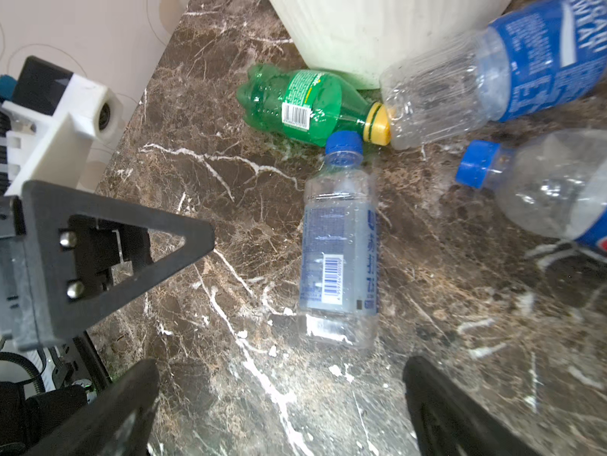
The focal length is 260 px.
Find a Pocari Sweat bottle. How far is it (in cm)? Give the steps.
Pixel: (338, 284)
Opposite edges: (338, 343), (340, 131)
Size in the image = sqrt((340 - 338)^2 + (343 - 131)^2) = 212 px
Physical size ≈ 15.8 cm
Distance from the camera = focal length * physical size / size in the image = 260 * 15.8 / 212 = 19.4 cm
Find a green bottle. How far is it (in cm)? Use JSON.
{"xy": [302, 103], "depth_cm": 22.5}
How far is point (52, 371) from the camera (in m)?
0.393
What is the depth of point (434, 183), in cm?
21.8
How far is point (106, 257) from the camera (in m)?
0.144
